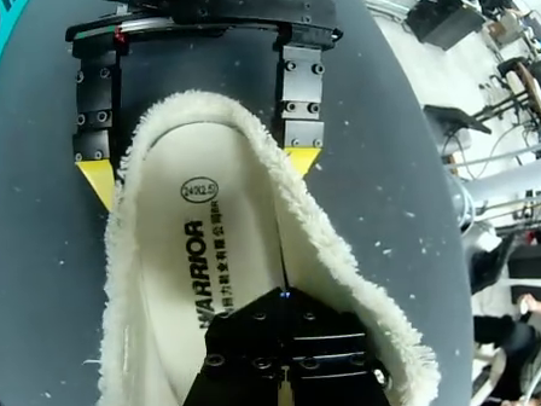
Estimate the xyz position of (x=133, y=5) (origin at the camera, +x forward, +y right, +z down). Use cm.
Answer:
(7.6, -6.3, -8.8)

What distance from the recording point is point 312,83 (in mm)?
115

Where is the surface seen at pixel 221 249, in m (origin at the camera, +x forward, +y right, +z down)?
(0.116, -0.023, 0.022)

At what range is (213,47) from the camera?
0.159 m

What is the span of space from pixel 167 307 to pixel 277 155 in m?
0.081

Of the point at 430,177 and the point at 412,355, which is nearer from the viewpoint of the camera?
the point at 412,355

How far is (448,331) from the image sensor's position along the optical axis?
0.588 ft

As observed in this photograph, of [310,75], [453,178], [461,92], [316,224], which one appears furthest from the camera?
[461,92]

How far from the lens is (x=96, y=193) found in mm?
122

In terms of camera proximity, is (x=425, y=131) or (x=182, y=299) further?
(x=425, y=131)

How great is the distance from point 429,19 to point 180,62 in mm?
2026

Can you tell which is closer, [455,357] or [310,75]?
[310,75]

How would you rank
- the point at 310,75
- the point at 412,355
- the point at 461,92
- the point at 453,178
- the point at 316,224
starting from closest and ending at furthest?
the point at 412,355 < the point at 316,224 < the point at 310,75 < the point at 453,178 < the point at 461,92

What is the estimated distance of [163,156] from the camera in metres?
0.107

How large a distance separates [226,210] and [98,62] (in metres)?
0.095

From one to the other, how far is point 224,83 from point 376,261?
16.1 cm

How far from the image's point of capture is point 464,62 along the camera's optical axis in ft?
5.725

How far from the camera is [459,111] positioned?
675mm

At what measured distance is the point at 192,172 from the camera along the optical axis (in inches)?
4.45

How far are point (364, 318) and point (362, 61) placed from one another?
0.223m

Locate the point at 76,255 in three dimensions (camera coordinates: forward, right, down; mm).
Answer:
(114, -112, 30)

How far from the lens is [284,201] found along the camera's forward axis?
0.100 meters

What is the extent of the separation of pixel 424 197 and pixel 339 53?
0.485 ft
